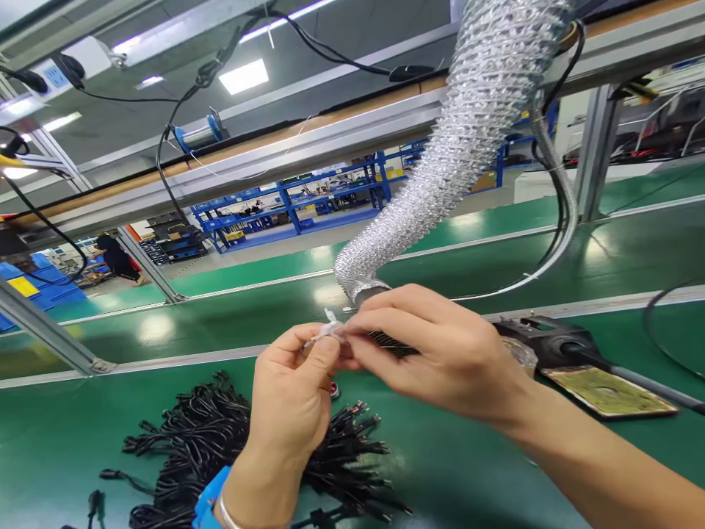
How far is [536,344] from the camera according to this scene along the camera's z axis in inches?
16.18

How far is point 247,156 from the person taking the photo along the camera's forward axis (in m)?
0.317

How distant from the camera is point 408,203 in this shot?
363 mm

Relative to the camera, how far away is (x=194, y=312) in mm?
884

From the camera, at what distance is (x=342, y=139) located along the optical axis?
34.7cm

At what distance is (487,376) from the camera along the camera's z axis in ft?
0.474

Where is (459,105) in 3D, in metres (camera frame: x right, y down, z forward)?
(0.104, -0.221, 0.295)

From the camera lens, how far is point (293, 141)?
1.076ft

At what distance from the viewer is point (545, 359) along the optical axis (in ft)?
1.352

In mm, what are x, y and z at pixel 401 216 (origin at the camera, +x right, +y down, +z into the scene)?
(63, -91, 375)

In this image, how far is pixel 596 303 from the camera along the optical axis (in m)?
0.579

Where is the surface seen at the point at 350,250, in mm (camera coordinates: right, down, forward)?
(-9, -34, 443)
